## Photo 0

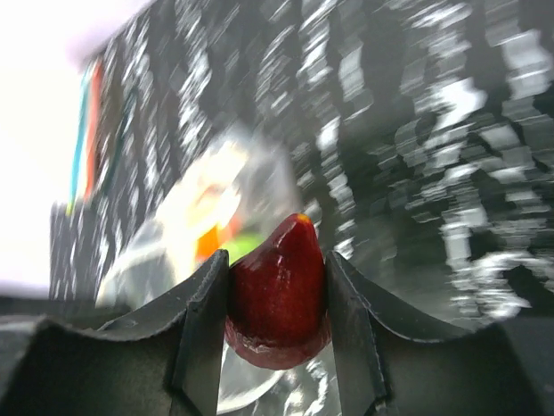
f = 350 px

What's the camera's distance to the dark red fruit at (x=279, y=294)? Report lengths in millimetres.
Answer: ~126 millimeters
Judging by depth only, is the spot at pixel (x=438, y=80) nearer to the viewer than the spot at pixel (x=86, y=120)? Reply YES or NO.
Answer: YES
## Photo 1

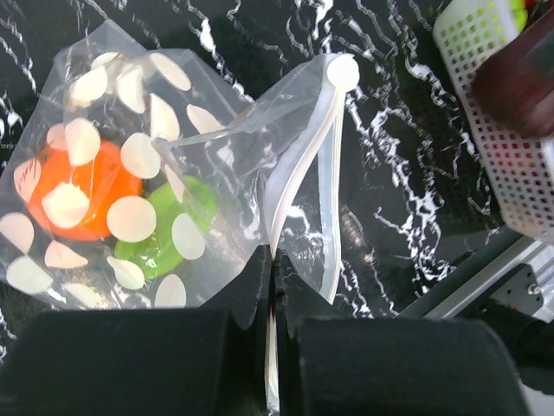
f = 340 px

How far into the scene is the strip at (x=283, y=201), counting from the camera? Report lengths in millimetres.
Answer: ~132 millimeters
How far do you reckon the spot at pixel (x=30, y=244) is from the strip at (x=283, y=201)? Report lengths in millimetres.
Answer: ~210 millimeters
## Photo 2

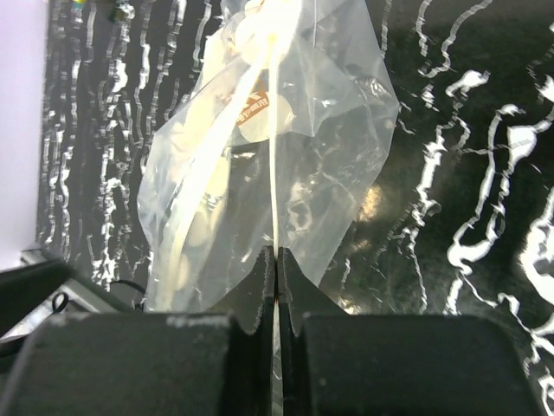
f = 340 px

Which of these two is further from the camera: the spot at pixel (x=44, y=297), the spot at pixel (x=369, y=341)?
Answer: the spot at pixel (x=44, y=297)
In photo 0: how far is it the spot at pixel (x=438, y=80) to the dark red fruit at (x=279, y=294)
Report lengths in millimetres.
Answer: ~271 millimeters
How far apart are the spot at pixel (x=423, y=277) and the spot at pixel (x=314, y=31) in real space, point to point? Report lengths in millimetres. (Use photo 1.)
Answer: ~302 millimeters
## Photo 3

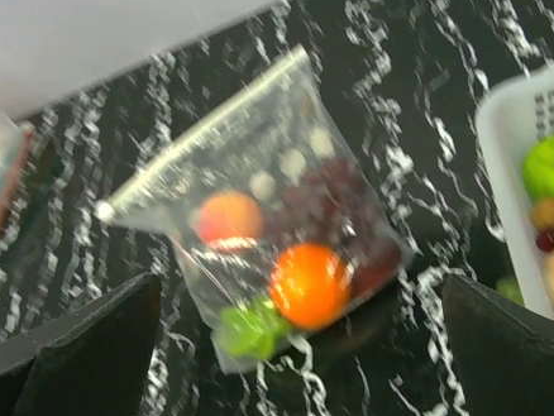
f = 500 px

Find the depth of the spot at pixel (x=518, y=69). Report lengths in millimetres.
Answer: ~519 millimeters
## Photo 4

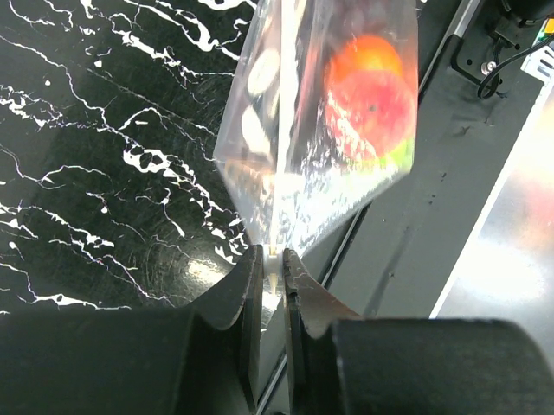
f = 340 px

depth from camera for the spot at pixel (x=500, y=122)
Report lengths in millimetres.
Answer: ~363 millimeters
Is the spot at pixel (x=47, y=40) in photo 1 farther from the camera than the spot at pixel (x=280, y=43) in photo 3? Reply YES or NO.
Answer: NO
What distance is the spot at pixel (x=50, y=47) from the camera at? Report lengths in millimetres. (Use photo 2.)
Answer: ~545 millimeters
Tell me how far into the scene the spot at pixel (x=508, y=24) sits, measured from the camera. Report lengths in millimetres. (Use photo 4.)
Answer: ~347 millimeters
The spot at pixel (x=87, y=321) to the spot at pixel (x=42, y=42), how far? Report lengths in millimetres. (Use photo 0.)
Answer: ~597 millimeters
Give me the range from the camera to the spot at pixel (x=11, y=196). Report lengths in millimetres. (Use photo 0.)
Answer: ~772 millimeters
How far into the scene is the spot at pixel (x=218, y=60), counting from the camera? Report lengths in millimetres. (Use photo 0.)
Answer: ~487 millimeters
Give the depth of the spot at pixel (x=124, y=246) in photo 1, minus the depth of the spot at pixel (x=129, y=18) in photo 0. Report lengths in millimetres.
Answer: -413 millimeters
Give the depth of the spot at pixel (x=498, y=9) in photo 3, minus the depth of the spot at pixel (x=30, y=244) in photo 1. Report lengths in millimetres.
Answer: 332 millimeters
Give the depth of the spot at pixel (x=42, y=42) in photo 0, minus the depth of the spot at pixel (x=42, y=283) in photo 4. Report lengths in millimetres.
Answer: 284 millimeters
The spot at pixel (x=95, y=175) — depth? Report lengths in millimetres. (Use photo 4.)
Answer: ~319 millimeters
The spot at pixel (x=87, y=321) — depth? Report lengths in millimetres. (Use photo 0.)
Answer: ~219 millimeters
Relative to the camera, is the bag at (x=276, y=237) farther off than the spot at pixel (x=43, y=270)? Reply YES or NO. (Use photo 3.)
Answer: NO
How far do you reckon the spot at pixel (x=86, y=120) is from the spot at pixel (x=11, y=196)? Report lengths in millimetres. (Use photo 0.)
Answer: ~298 millimeters
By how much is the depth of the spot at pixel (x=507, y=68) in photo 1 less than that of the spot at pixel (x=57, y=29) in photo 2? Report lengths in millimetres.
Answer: 375 millimeters
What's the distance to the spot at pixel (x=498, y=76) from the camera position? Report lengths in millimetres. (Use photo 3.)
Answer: ~526 millimeters
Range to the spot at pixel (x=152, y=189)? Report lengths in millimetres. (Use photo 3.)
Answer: ~506 millimeters
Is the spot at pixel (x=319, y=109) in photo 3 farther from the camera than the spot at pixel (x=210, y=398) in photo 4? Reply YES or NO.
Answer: YES
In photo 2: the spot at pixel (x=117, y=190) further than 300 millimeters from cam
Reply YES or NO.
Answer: YES
